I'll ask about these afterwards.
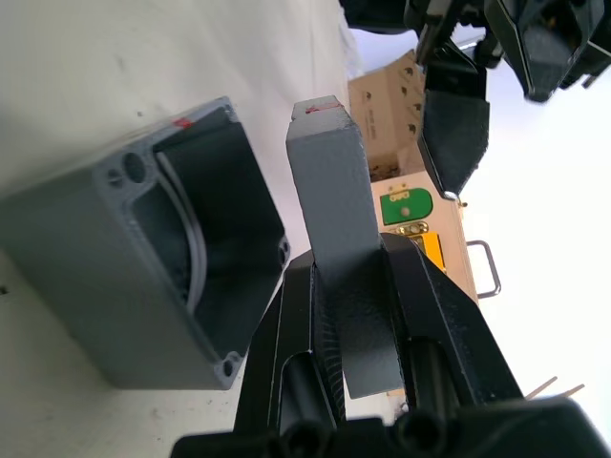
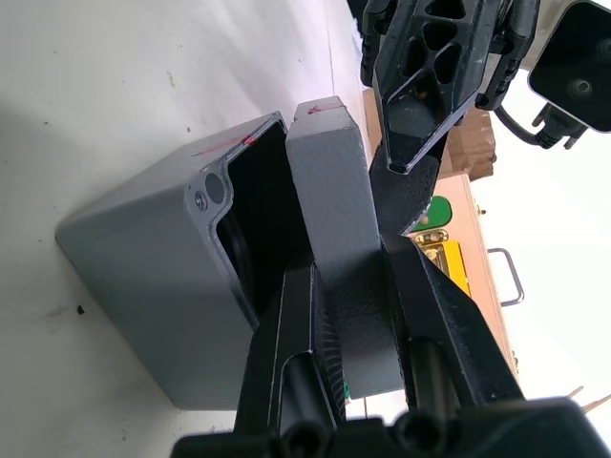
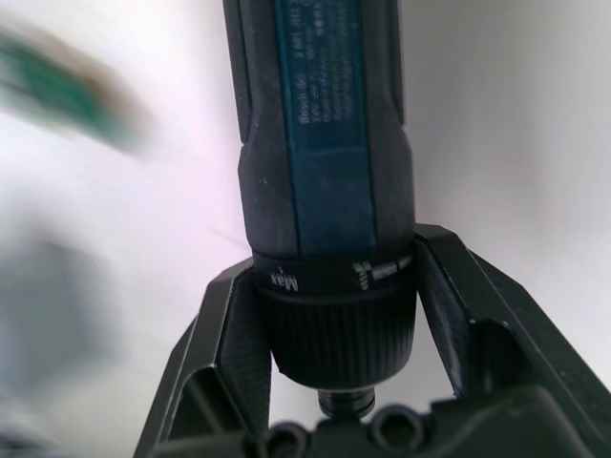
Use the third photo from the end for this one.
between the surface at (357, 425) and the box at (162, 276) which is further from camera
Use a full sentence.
Of the surface at (357, 425) and the box at (162, 276), the one with the larger depth is the box at (162, 276).
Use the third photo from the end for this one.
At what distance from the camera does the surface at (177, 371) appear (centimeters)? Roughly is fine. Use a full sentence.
The estimated depth of the surface at (177, 371) from the camera is 11 cm.
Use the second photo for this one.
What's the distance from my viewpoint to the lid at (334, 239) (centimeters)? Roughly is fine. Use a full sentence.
The depth at the lid at (334, 239) is 8 cm.
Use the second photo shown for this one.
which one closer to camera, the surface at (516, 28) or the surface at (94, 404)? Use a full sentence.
Of the surface at (94, 404) and the surface at (516, 28), the one nearer the lens is the surface at (94, 404).
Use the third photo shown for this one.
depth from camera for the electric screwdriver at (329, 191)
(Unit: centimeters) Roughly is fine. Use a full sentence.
The electric screwdriver at (329, 191) appears at a camera distance of 7 cm.
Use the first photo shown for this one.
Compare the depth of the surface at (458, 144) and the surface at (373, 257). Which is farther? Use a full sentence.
Of the surface at (458, 144) and the surface at (373, 257), the one with the larger depth is the surface at (458, 144).
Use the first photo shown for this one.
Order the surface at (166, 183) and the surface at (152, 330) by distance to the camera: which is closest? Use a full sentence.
Weighing the surface at (166, 183) against the surface at (152, 330) for camera distance, the nearer is the surface at (152, 330).
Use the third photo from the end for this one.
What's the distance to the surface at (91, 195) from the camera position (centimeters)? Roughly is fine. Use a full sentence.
The surface at (91, 195) has a depth from the camera of 9 cm.
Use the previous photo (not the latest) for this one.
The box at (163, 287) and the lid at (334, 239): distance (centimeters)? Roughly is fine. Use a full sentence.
The box at (163, 287) and the lid at (334, 239) sit about 5 cm from each other.
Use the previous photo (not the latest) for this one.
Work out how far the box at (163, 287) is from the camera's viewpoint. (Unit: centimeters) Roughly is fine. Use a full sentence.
The box at (163, 287) sits 10 cm from the camera.
